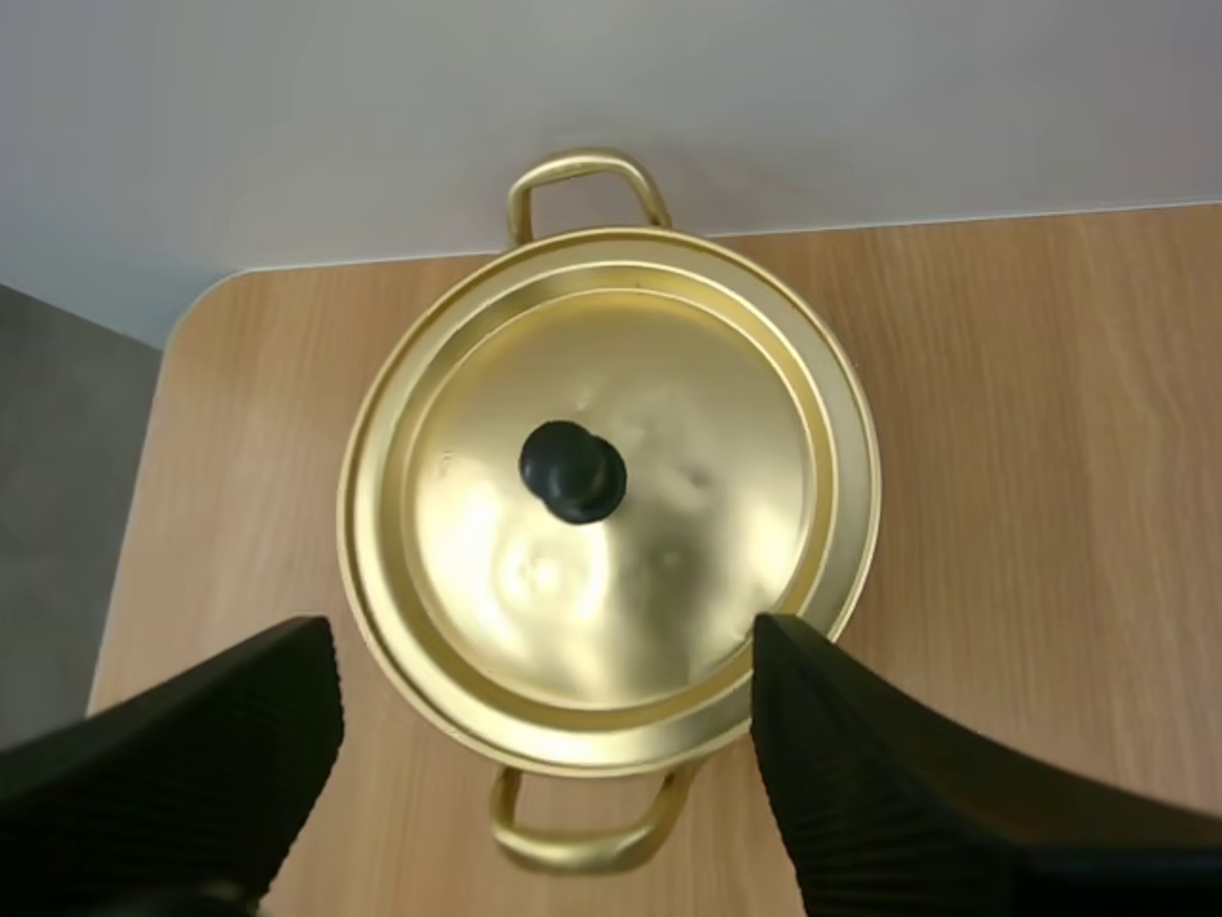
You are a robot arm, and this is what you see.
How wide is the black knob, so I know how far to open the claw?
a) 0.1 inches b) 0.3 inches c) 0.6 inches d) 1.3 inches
d)
